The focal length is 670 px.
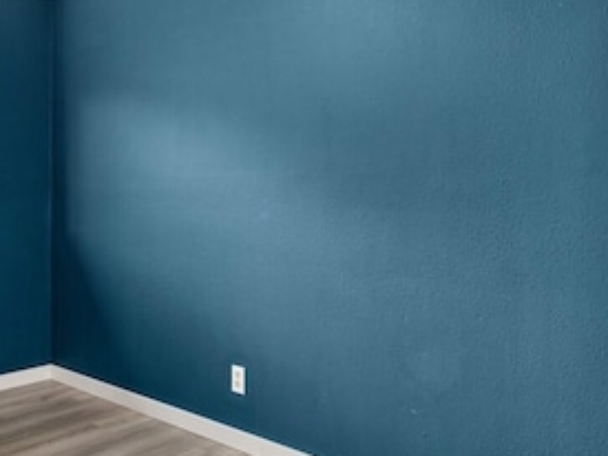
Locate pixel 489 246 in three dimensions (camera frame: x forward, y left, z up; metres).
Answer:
(2.39, -0.59, -0.05)

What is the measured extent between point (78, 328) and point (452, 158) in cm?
234

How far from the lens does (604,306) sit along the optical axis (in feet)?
7.24

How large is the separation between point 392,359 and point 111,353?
65.0 inches

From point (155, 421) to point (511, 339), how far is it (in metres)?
1.79

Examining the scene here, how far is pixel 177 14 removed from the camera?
3.17 m

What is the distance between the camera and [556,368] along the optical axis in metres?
2.30

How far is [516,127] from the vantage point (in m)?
2.31

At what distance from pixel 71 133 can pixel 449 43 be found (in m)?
2.23

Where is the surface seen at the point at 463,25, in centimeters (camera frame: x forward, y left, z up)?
(238, -52, 69)

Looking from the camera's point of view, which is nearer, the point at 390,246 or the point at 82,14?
the point at 390,246

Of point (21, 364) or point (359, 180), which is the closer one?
point (359, 180)

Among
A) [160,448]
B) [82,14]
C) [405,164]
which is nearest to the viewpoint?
[405,164]

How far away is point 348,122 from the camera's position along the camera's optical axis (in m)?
2.66

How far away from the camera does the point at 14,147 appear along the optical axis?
3.57 m

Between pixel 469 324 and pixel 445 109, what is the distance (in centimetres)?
73

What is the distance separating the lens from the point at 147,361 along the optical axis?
340 centimetres

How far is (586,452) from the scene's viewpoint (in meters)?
2.26

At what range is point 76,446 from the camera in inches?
116

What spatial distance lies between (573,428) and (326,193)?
1.12 metres

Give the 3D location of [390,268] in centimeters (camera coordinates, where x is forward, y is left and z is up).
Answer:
(260, -30, -14)

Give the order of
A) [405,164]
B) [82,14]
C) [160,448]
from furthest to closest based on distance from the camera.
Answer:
[82,14] > [160,448] > [405,164]

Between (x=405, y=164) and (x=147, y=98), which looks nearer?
(x=405, y=164)
